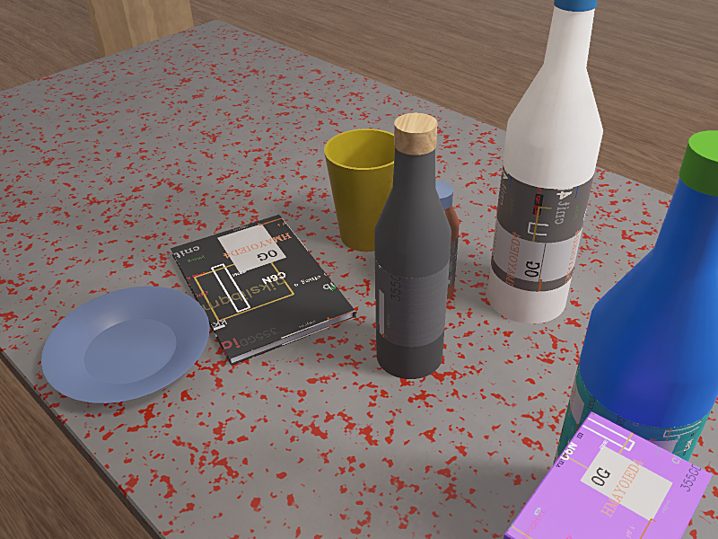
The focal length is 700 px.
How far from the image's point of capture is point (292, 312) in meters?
0.667

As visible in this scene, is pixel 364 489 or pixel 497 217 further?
pixel 497 217

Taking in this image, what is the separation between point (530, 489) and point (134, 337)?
37.7cm

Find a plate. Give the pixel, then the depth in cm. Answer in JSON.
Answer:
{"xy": [125, 344], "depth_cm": 64.7}

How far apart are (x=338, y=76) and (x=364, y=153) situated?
0.398m

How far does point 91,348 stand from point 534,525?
1.514ft

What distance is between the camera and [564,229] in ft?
1.946

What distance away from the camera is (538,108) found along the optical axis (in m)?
0.542

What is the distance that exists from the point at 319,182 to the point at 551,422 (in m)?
0.425

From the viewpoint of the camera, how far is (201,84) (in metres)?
1.092

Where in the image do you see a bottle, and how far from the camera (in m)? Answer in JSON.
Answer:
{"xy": [547, 175], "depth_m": 0.559}

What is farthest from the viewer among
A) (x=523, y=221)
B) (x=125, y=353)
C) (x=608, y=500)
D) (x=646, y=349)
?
(x=125, y=353)

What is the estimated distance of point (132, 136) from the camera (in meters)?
0.968

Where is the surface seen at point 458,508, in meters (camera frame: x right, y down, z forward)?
(0.073, 0.175, 0.512)

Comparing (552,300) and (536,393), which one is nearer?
(536,393)

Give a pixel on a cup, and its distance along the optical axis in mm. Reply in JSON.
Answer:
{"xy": [360, 185], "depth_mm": 688}

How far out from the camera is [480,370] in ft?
2.020

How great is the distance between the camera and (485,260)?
2.410 feet

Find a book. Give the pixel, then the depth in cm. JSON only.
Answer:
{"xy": [260, 287], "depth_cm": 69.5}

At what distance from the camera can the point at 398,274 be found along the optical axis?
538 mm

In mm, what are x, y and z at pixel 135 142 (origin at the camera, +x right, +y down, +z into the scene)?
(-304, -173, 954)
